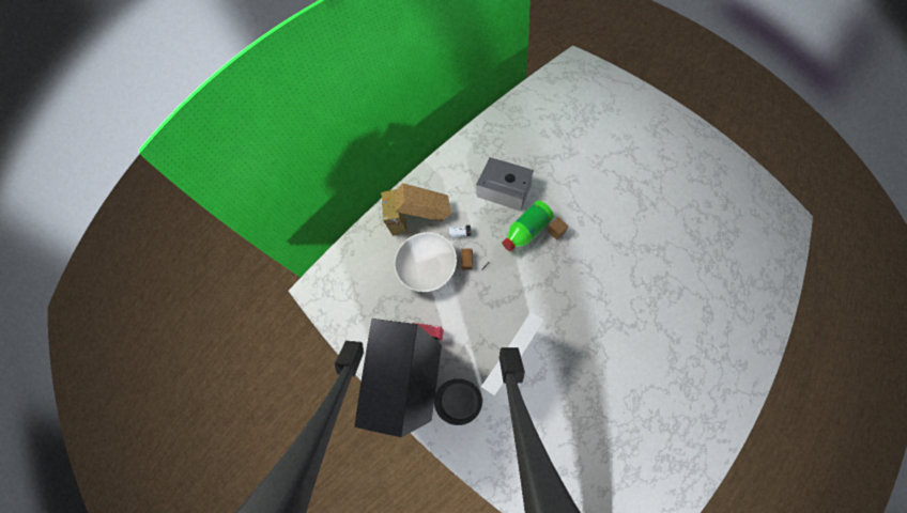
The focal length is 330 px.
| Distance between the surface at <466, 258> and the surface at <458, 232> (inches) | 3 |
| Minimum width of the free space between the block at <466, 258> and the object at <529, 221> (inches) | 3 |
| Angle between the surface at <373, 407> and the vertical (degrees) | 90 |
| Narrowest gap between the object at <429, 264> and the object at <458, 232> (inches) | 1 |
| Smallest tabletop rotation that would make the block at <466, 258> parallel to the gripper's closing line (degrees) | 89 |
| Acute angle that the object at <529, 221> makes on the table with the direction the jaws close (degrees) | 45 |
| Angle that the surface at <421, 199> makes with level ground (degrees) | 42 |
